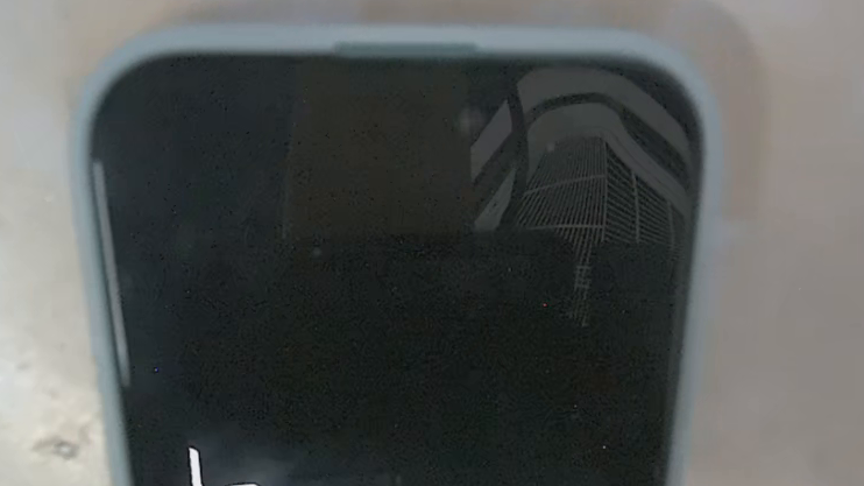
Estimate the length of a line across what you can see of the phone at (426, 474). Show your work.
True span ≈ 8.0 cm
Endpoints: (112, 474), (680, 474)
Span in pixels = 680 - 112 = 568 px
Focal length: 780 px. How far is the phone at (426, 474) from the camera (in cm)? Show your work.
Distance from the camera = focal length * true span / span in pixels = 780 * 8.0 / 568 = 11.0 cm
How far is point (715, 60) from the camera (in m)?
0.099
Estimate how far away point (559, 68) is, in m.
0.097
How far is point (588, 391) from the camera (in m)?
0.108
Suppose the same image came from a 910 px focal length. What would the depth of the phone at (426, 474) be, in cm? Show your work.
Distance from the camera = focal length * true span / span in pixels = 910 * 8.0 / 568 = 12.8 cm
